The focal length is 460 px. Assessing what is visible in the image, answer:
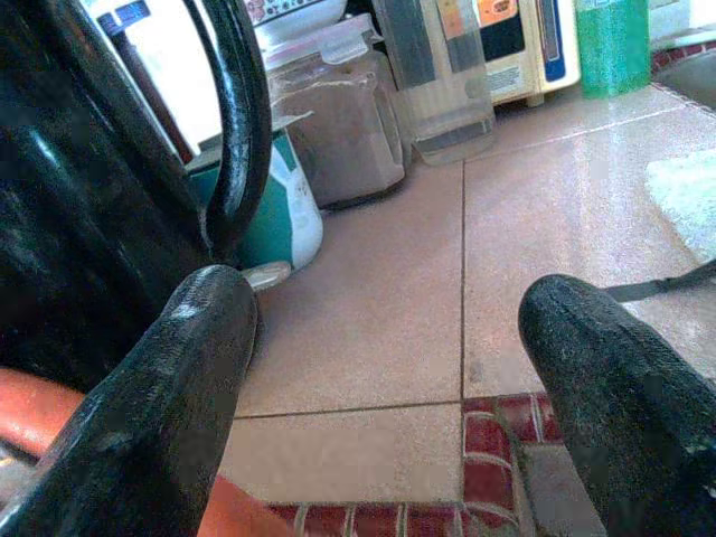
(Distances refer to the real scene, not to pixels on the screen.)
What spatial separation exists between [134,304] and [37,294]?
38 millimetres

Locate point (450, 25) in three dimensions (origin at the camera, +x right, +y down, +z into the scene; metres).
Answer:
(0.084, -0.237, 0.422)

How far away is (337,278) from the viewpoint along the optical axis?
12.58 inches

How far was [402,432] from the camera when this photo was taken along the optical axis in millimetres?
185

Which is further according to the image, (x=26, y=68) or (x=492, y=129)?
(x=492, y=129)

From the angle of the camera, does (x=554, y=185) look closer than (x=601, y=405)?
No

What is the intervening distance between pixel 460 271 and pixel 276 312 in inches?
4.91

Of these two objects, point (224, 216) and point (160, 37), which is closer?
point (224, 216)

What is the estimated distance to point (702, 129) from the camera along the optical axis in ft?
1.050

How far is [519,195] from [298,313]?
7.18 inches

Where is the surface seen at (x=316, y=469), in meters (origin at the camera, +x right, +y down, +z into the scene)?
(-0.019, 0.081, 0.184)

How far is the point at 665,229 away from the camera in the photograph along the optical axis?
23.3 centimetres

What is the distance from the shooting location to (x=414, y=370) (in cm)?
21.2

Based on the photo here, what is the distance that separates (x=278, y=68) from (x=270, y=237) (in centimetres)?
15.0

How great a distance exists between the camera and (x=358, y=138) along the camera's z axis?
0.385m

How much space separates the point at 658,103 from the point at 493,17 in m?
0.171

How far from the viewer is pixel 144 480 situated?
56mm

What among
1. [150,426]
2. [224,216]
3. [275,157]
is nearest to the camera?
[150,426]

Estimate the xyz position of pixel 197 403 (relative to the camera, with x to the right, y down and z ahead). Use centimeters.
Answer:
(-2.5, 2.0, 6.9)

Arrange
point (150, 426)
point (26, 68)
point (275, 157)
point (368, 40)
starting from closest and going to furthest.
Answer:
point (150, 426), point (26, 68), point (275, 157), point (368, 40)

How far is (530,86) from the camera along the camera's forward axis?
0.458 m

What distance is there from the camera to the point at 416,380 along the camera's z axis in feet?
0.677

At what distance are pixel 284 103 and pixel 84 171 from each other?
0.710 feet
